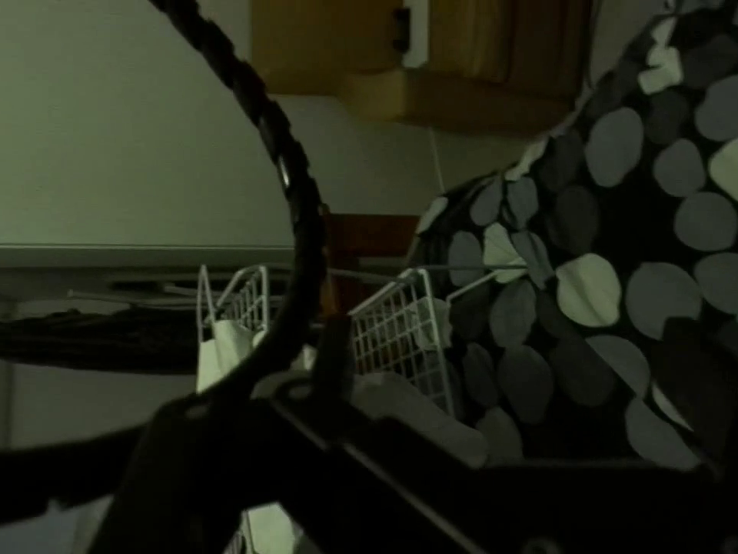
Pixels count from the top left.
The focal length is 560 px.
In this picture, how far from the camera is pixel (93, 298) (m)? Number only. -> 2.0
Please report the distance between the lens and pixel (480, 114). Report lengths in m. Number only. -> 1.7
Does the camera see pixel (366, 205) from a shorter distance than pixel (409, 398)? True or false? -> false
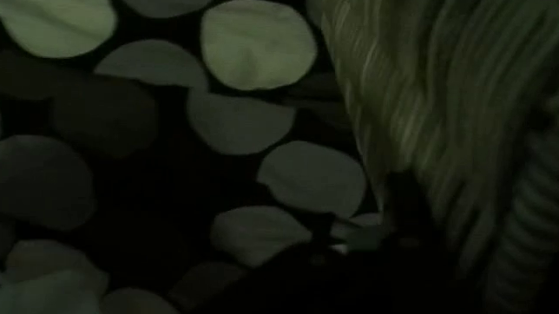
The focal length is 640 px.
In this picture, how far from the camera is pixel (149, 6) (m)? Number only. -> 0.5
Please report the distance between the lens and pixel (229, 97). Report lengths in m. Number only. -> 0.5
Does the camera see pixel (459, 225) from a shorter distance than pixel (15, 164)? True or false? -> true
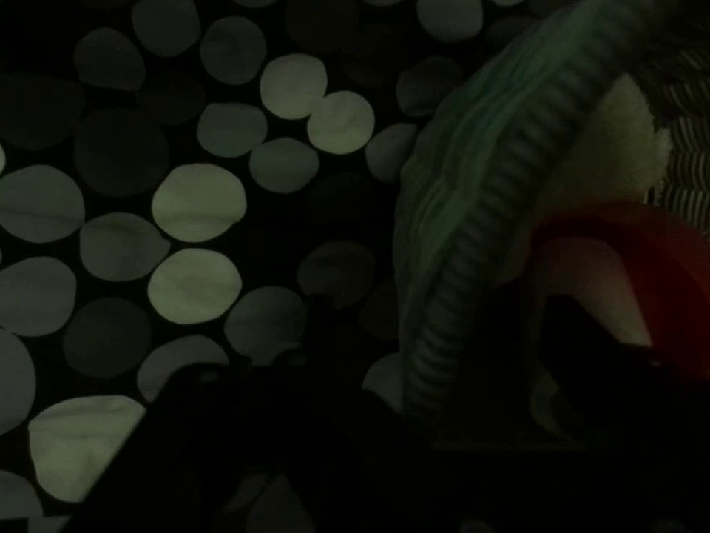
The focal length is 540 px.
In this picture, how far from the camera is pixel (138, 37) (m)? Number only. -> 0.3
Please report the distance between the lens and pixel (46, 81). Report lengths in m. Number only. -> 0.3
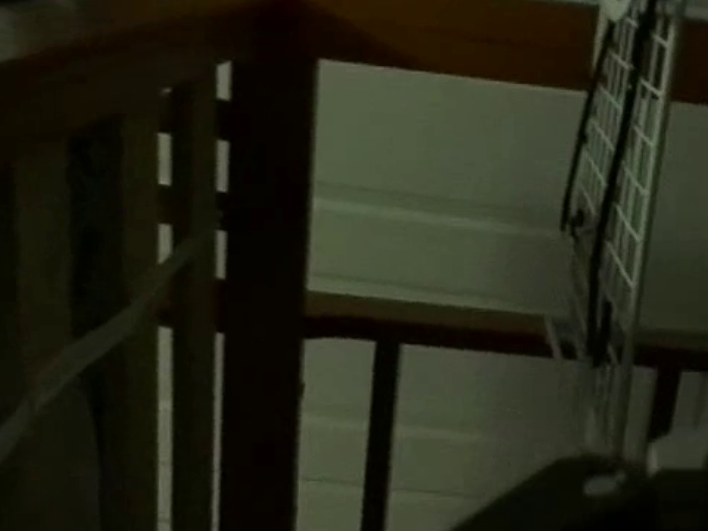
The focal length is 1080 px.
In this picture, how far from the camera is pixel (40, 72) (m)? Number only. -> 0.5
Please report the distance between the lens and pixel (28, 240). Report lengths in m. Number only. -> 0.6
